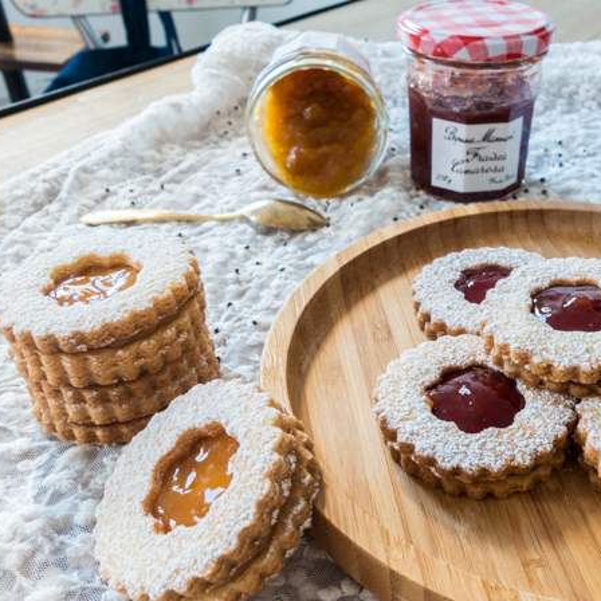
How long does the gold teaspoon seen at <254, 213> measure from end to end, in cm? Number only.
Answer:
11.5
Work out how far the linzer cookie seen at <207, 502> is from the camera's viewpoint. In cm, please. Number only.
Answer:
27.1
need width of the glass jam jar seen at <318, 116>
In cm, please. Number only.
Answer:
7.9
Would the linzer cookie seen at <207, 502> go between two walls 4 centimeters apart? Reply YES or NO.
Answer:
NO
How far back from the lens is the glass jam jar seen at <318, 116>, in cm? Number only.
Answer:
43.7
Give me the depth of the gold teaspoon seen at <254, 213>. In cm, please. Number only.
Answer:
43.9
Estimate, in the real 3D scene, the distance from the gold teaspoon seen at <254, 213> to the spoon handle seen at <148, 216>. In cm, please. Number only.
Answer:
4.9
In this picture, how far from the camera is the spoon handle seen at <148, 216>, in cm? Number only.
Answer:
43.5
